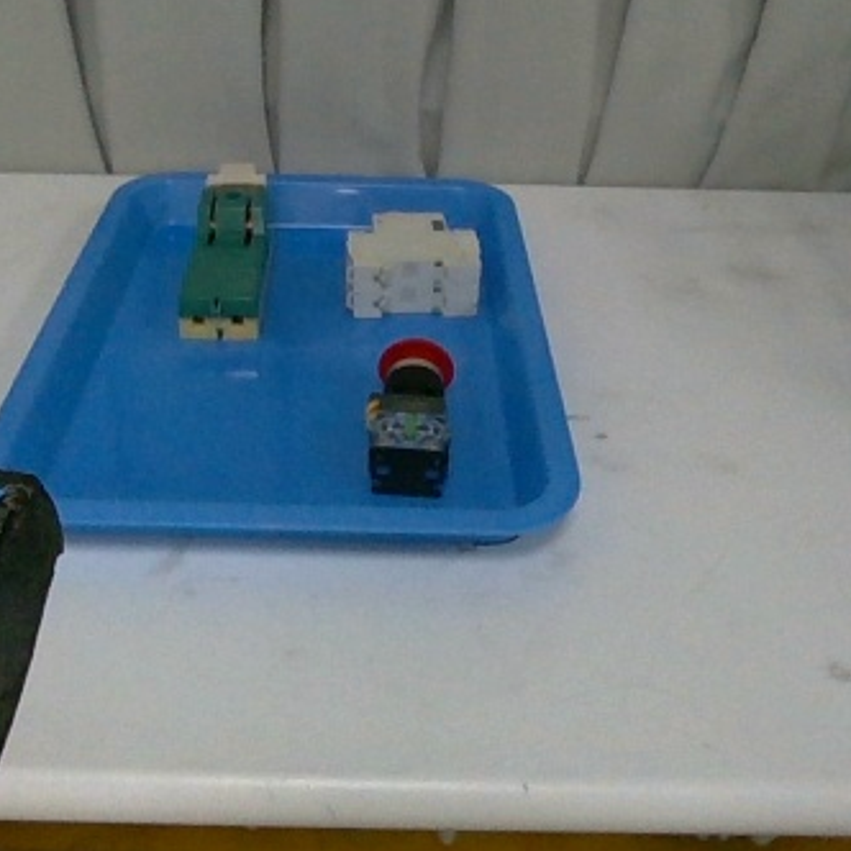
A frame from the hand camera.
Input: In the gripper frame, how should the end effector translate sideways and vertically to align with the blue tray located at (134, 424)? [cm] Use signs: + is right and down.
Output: [-12.2, 24.9]
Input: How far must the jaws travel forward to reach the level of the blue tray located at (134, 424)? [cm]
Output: 33.2
